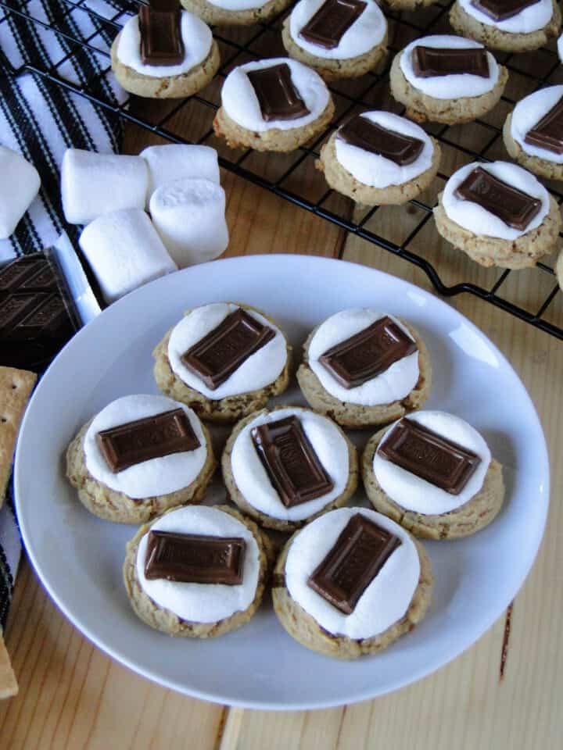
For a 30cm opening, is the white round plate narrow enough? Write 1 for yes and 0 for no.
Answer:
1
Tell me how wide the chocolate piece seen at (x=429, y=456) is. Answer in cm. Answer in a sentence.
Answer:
The breadth of the chocolate piece seen at (x=429, y=456) is about 1.6cm.
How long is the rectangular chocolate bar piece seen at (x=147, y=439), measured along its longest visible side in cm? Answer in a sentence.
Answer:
A ruler laid along the rectangular chocolate bar piece seen at (x=147, y=439) would read about 3.2cm.
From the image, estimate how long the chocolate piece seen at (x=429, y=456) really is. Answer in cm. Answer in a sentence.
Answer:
The object referred to as the chocolate piece seen at (x=429, y=456) is roughly 3.2cm long.
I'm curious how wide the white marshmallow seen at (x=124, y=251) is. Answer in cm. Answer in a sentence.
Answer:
From the image, the width of the white marshmallow seen at (x=124, y=251) is estimated at 2.9cm.
